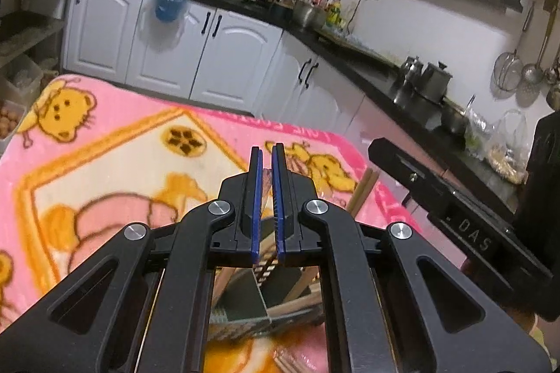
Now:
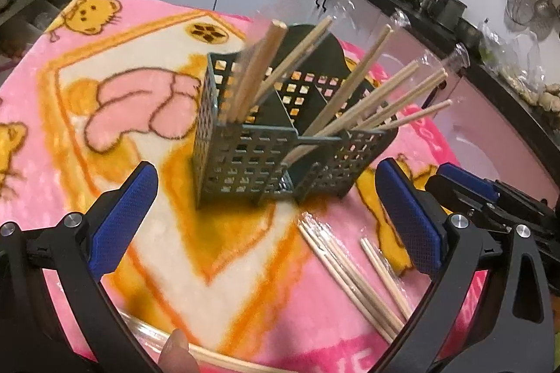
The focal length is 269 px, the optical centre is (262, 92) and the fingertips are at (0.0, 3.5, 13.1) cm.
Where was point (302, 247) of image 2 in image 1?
out of view
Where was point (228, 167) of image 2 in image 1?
[210, 326]
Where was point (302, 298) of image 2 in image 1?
out of view
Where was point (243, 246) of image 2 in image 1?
out of view
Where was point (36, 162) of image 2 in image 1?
[27, 297]
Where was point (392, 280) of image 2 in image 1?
out of view
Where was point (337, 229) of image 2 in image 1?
[309, 358]
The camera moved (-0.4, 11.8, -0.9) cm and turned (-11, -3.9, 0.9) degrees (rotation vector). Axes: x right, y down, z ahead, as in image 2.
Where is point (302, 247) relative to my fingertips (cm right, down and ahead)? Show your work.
Same point in image 1: out of view, so can't triangulate
Estimated depth ≈ 22.4 cm
Right of the camera ≈ 3.9 cm
Down from the camera ≈ 14.9 cm
Offset = (right, down, depth) - fingertips = (3.9, 14.9, 22.4) - (0.0, 3.5, 13.1) = (3.9, 11.4, 9.3) cm
Between the fingers? no
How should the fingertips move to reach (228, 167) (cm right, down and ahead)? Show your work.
Same point in image 1: (210, 326)
Lens distortion: too large to triangulate
Estimated depth ≈ 20.6 cm
Right of the camera ≈ -2.7 cm
Down from the camera ≈ 5.9 cm
Offset = (right, down, depth) - fingertips = (-2.7, 5.9, 20.6) - (0.0, 3.5, 13.1) = (-2.7, 2.4, 7.5) cm
Between the fingers? no
